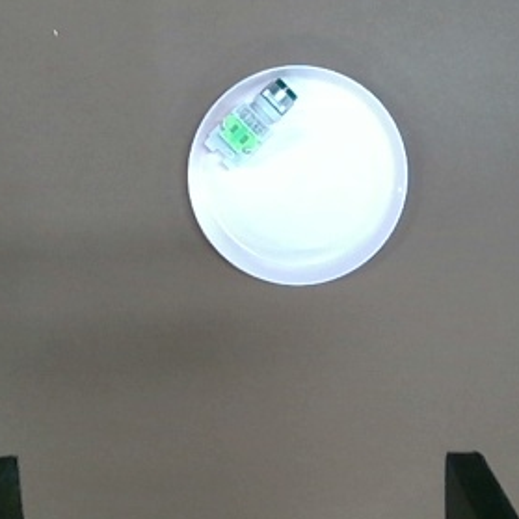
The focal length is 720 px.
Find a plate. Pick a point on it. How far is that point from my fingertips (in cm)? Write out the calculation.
Where the fingertips would meet: pixel (234, 467), depth ~ 16.4 cm
Plate: pixel (307, 211), depth ~ 62.0 cm
Forward = object depth - fingertip depth = 62.0 - 16.4 = 45.6 cm
Right of the fingertips ~ 3.3 cm
Down from the fingertips ~ -5.5 cm
Straight-line distance = sqrt(forward**2 + right**2 + down**2) = sqrt(45.6**2 + 3.3**2 + (-5.5)**2) = 46.0 cm
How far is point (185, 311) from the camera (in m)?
0.63
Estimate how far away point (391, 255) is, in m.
0.62
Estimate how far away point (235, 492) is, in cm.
64.6
